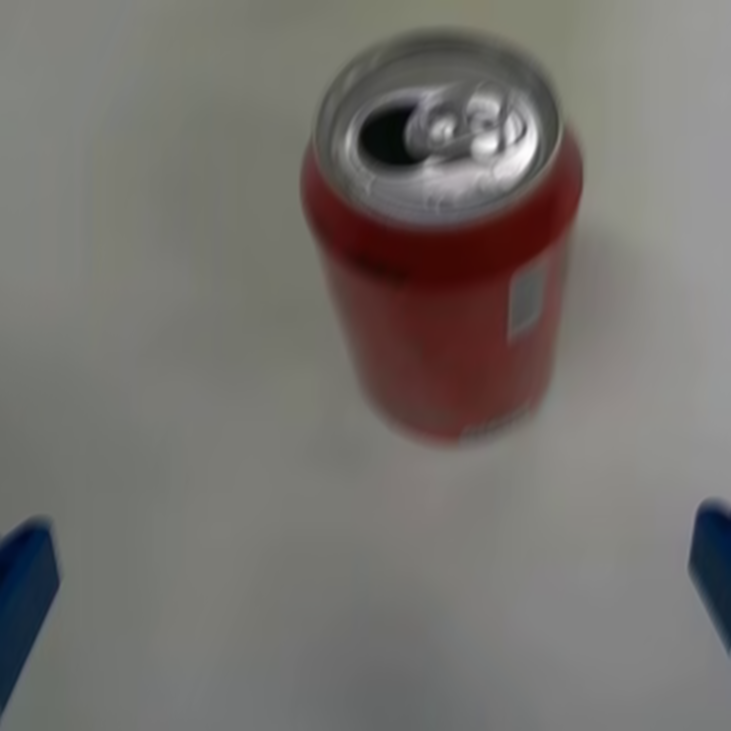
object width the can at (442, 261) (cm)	6
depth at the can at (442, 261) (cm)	18
